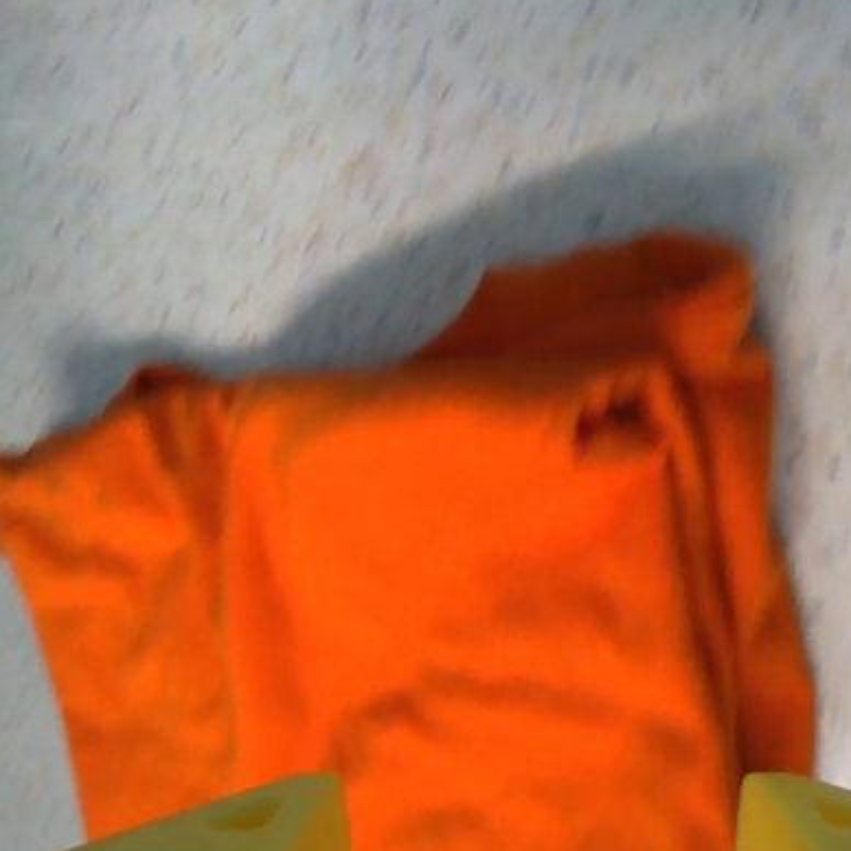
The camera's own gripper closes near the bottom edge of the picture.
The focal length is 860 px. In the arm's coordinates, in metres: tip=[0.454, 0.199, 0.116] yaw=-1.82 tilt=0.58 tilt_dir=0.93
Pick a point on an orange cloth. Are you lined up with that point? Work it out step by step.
Orange cloth: pixel (474, 580)
Spot straight below the gripper: (787, 565)
Offset right in the image ≈ -0.067 m
Offset up in the image ≈ -0.011 m
Image right, in the arm's axes = (cos(yaw), sin(yaw)) = (cos(-1.82), sin(-1.82)) = (-0.247, -0.969)
Image up, in the arm's axes = (-sin(yaw), cos(yaw)) = (0.969, -0.247)
Move = offset right × image right + offset up × image up = -0.067 × (-0.247, -0.969) + (-0.011) × (0.969, -0.247) = (0.006, 0.068) m
New position = tip + move = (0.454, 0.199) + (0.006, 0.068) = (0.460, 0.267) m
Distance to move = √(0.006² + 0.068²) = 0.068 m
Lined up (within 0.02 m)? 0.068 ≥ 0.02, so no
